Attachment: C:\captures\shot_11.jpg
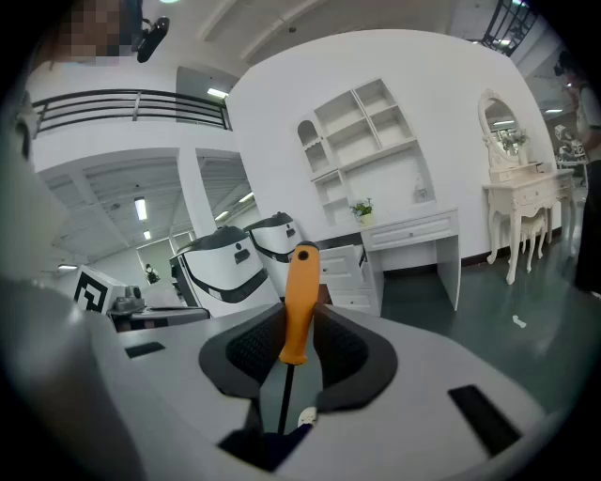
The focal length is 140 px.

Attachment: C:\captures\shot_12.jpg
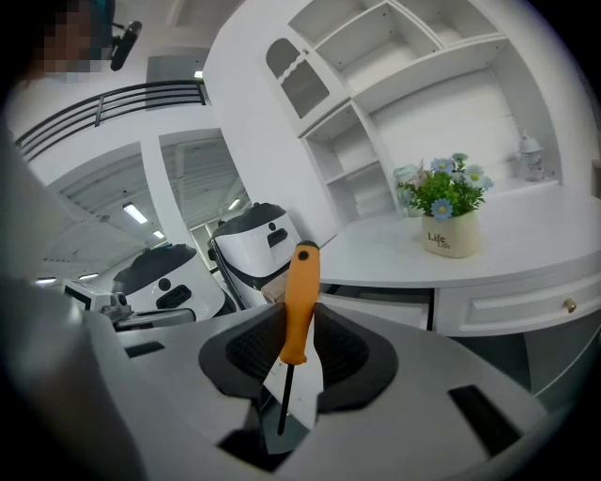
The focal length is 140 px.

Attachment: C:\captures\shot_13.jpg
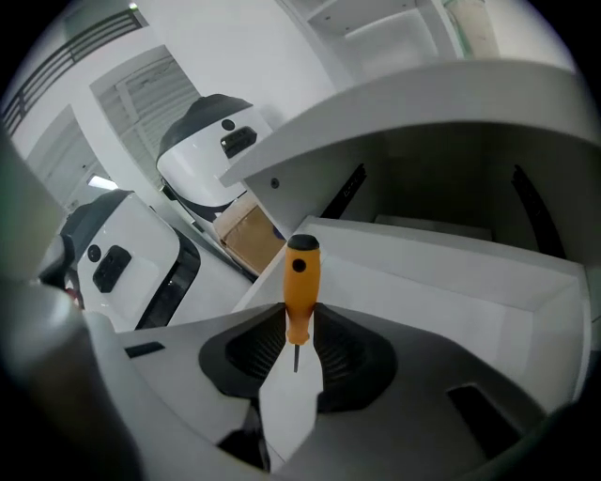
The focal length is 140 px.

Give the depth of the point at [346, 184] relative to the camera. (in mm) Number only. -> 299
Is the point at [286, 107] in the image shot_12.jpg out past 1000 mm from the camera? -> Nope.
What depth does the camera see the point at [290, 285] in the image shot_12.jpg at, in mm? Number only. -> 106
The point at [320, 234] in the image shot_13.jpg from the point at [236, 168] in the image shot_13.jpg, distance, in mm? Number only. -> 137
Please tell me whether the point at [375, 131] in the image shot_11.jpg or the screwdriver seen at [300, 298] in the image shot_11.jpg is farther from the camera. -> point at [375, 131] in the image shot_11.jpg
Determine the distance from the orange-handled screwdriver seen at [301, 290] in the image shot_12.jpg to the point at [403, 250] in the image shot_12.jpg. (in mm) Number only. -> 321
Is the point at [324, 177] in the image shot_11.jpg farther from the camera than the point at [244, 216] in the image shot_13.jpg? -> Yep.
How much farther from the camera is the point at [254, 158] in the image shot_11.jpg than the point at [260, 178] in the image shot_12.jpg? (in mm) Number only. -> 664
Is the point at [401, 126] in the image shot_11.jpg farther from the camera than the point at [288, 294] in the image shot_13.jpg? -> Yep.
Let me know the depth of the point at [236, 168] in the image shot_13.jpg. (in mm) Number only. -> 111
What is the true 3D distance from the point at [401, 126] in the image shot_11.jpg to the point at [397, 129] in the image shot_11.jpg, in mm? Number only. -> 54
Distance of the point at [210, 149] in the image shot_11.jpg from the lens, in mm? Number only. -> 1755
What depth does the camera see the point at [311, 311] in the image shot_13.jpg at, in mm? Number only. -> 104
